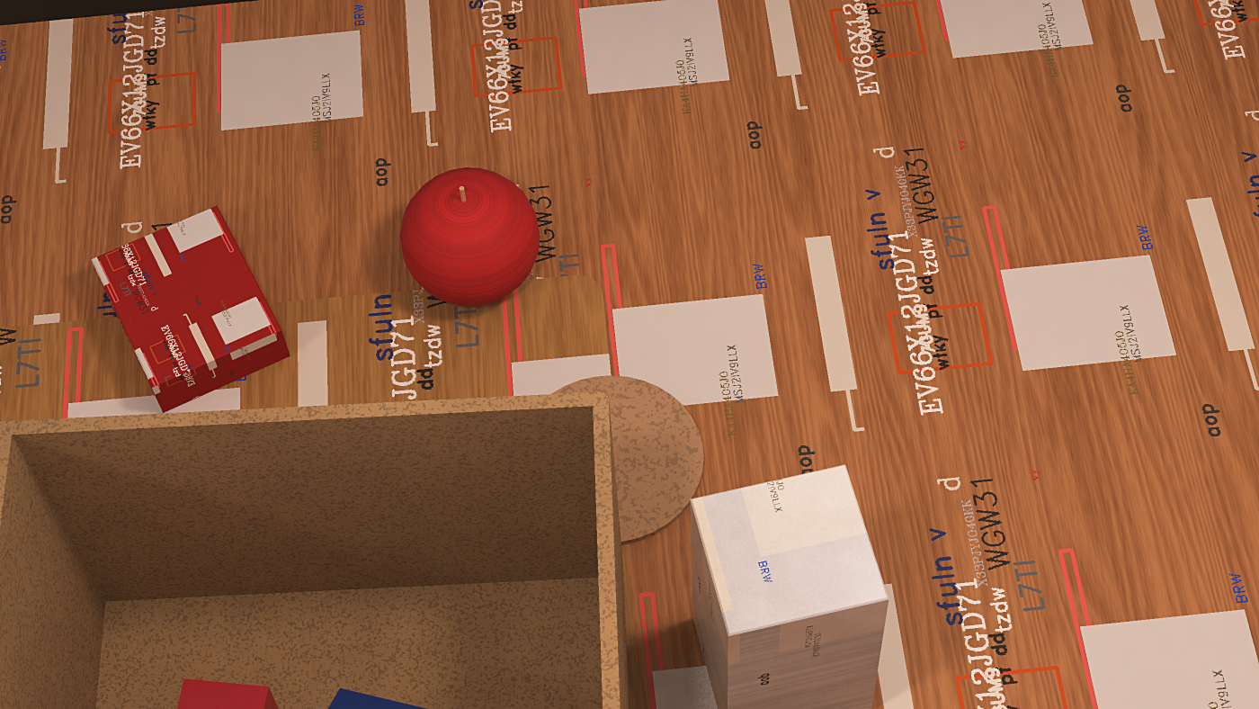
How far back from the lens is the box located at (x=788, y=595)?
92.5 cm.
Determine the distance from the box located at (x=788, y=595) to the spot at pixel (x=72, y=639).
33.4 cm.
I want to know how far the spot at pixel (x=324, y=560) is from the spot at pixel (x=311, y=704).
6.8 cm.
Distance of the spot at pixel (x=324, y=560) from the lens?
104.0 cm.
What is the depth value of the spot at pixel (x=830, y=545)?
93.7 cm.
